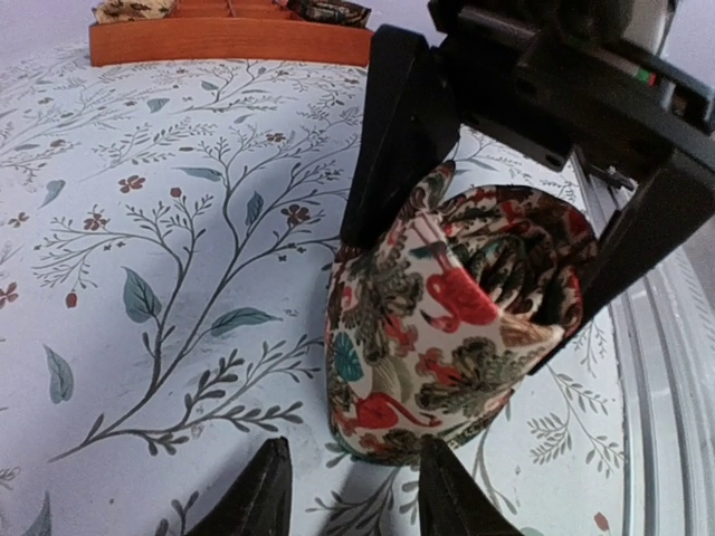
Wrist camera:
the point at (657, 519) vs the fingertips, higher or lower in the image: lower
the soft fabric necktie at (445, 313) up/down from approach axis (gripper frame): 0.044 m up
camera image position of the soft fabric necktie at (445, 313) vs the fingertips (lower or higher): higher
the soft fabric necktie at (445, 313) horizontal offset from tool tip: 0.019 m right
